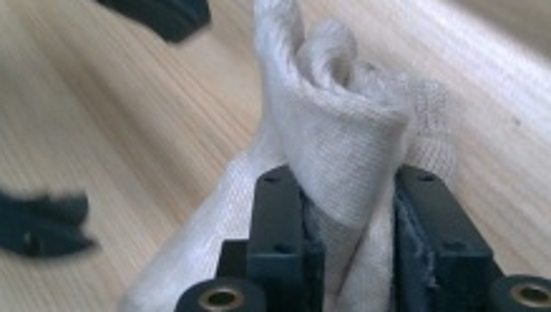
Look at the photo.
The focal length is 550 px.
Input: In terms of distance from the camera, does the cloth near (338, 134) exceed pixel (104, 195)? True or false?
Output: False.
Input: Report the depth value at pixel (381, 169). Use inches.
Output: 3.3 inches.
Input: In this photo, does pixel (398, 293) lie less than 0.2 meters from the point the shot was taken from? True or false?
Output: True.
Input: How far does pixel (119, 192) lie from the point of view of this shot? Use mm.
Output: 162 millimeters.
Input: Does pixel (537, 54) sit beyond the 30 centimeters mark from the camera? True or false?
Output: False.
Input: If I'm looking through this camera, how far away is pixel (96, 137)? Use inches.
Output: 6.8 inches.
